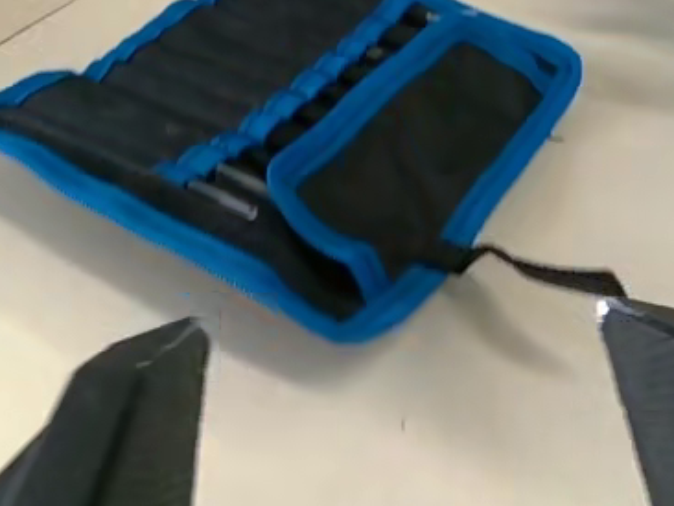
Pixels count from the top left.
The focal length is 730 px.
A string stretched from the point at <643, 155> to the point at <444, 81> would measure 8.7 centimeters.
The point at <444, 81> has a depth from the camera of 29.6 centimeters.
The point at <297, 494> lies at roughly 18.1 centimeters from the camera.
In this image, the depth of the point at <249, 155> is roughly 25.4 centimeters.
The camera is separated from the point at <511, 462> by 19.3 centimeters.
distance from the point at <249, 155> to the point at <297, 494> is roughly 12.1 centimeters
The point at <514, 499> and the point at <511, 462> are 1.1 centimeters apart.
Comparing how far the point at <418, 308> and the point at <643, 155> are from the camera, the farther is the point at <643, 155>.
